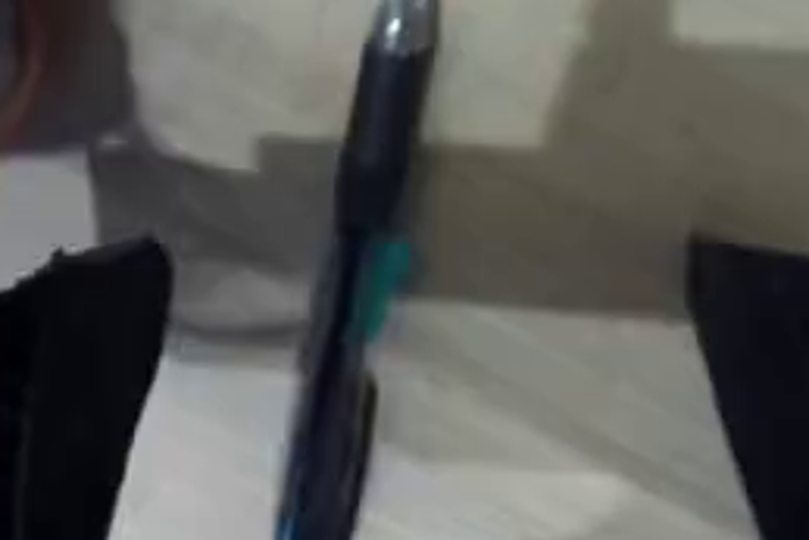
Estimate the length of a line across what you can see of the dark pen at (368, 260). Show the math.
Real span ≈ 1.4 cm
Edges: (330, 253), (403, 267)
Span in the image = √((403 - 330)² + (267 - 253)²) = 74 px
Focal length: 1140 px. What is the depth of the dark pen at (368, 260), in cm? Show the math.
Distance from the camera = focal length · real span / span in the image = 1140 · 1.4 / 74 = 21.6 cm
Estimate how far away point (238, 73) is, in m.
0.21
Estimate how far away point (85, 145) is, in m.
0.22
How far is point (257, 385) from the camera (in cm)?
23.6
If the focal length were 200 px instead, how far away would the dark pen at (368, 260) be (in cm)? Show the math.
Distance from the camera = focal length · real span / span in the image = 200 · 1.4 / 74 = 3.8 cm
